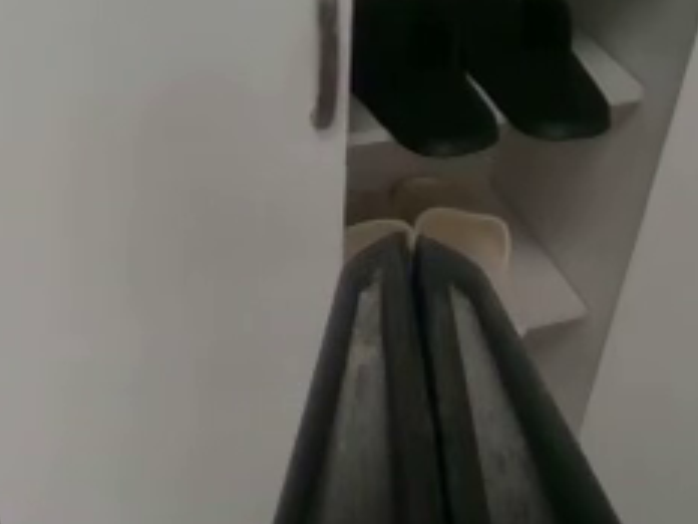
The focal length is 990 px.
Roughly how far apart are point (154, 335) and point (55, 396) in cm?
6.5

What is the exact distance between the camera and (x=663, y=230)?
2.043ft

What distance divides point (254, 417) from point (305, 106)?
218 millimetres

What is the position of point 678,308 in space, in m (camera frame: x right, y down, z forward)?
(0.215, 0.031, 0.652)

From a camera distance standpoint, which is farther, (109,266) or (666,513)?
(666,513)

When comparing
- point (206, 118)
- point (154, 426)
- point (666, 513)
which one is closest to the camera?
point (206, 118)

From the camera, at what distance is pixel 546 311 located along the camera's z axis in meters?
0.749

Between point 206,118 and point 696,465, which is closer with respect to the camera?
point 206,118

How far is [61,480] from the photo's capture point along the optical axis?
0.583 meters

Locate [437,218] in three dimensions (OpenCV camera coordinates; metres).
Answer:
(0.067, -0.033, 0.766)

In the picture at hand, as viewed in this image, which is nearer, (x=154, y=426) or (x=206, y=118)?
(x=206, y=118)

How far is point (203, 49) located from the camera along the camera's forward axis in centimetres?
44.3

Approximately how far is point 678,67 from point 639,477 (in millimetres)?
322

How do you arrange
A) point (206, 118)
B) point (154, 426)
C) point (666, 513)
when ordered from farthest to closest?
point (666, 513) > point (154, 426) > point (206, 118)

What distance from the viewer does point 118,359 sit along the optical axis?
0.539 m

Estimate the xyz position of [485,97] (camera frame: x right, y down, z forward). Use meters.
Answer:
(0.084, -0.101, 0.623)

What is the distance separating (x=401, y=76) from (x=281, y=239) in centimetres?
14.7

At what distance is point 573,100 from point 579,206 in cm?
15.4

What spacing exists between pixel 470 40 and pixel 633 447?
32.4 cm

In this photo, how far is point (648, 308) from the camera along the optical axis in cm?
65.9

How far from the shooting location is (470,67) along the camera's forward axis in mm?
634

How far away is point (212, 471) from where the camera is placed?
2.060 ft

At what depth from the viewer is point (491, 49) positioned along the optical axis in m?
0.642
